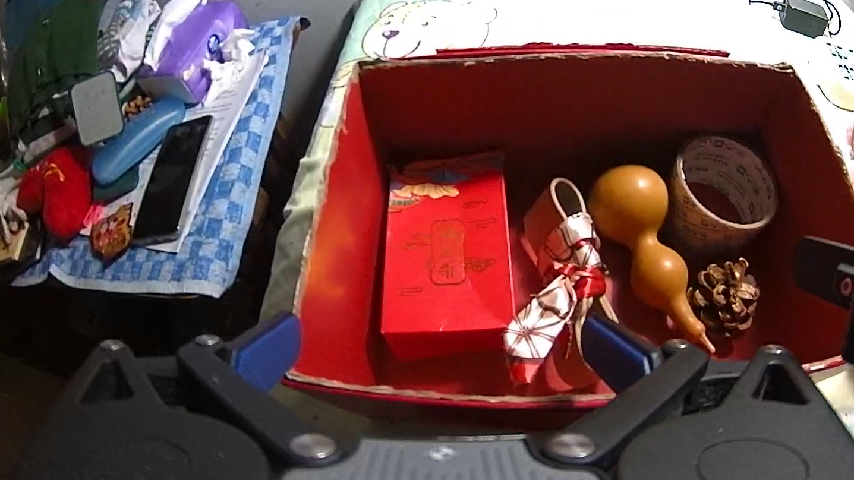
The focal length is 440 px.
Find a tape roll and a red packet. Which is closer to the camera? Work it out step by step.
Tape roll: pixel (722, 195), depth ~ 31.3 cm
Red packet: pixel (446, 254), depth ~ 27.4 cm
Depths: 27.4 < 31.3
Closer: red packet
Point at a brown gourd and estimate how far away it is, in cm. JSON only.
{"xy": [645, 242], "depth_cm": 27.0}
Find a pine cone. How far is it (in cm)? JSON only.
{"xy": [725, 296], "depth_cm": 23.6}
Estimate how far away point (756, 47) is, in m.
0.403
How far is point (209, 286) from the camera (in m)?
0.359
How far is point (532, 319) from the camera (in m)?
0.232
